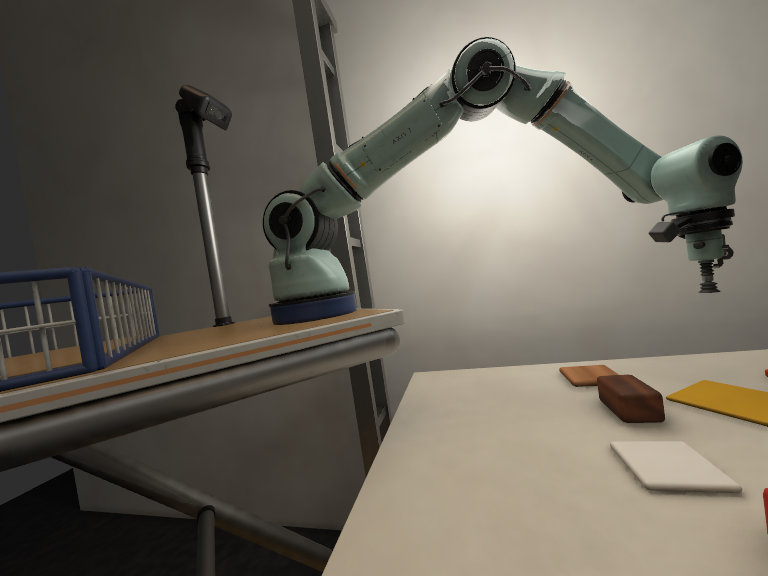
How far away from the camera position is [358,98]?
44.59 inches

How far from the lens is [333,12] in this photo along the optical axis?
1136 millimetres

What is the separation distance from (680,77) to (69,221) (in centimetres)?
261.9

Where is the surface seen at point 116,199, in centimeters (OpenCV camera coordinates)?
(-131.2, -43.4, 146.5)

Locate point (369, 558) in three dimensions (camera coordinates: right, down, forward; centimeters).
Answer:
(-1.5, 28.2, 31.1)

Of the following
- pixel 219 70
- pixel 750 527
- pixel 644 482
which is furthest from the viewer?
pixel 219 70

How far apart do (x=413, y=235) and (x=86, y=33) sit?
1.895m

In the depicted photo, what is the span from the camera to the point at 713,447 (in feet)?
1.300

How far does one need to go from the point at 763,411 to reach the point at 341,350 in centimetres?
63.5

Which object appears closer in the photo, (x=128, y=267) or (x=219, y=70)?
(x=219, y=70)

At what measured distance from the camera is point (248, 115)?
1.254 metres

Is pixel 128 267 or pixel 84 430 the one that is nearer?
pixel 84 430

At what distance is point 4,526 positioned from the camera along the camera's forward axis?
1633 mm

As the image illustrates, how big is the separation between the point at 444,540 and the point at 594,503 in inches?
6.92

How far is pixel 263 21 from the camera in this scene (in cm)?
121.0

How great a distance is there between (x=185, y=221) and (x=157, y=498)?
1122mm

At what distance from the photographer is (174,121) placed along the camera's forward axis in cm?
135.0

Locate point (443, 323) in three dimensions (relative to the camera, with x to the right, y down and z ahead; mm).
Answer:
(220, 131, 1106)

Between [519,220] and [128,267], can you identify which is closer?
[519,220]

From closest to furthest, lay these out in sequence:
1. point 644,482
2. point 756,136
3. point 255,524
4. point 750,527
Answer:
point 750,527 < point 644,482 < point 255,524 < point 756,136

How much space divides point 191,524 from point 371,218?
1681 mm

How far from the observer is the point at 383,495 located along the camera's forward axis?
0.399 meters

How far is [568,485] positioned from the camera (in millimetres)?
369
